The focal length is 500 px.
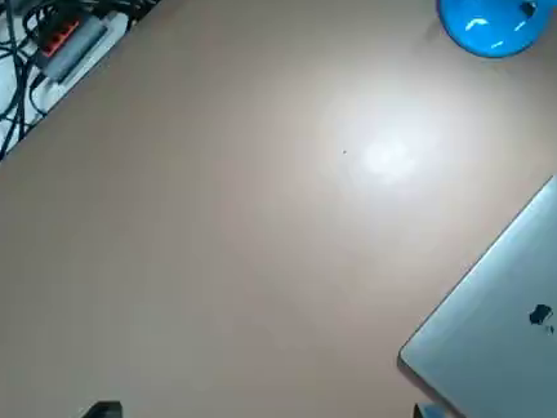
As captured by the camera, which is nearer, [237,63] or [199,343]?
[199,343]

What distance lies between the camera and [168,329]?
1.975 ft

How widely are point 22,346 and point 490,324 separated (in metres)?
0.569

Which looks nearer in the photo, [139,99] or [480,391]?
[480,391]

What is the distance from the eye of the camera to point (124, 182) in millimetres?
625

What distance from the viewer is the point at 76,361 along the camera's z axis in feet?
1.969

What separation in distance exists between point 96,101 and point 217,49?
163 mm

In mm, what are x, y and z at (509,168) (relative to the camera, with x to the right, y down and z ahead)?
(288, -50, 615)

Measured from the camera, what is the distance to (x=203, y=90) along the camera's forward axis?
25.05 inches

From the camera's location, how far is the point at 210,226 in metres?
0.616

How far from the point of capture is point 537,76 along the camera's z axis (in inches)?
24.74

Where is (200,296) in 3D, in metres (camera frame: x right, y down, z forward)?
(-0.094, 0.107, 0.606)

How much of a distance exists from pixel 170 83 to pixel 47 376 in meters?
0.388

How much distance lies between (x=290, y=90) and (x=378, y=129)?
11.9 centimetres

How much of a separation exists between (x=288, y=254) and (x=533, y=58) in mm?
395

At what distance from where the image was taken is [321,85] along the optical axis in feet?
2.079

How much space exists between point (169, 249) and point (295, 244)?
15.4cm

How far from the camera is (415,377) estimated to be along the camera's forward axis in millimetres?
588

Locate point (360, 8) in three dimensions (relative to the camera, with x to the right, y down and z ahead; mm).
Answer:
(103, -250, 644)

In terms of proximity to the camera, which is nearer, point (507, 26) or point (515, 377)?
point (515, 377)

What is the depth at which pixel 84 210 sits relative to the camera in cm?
62.2
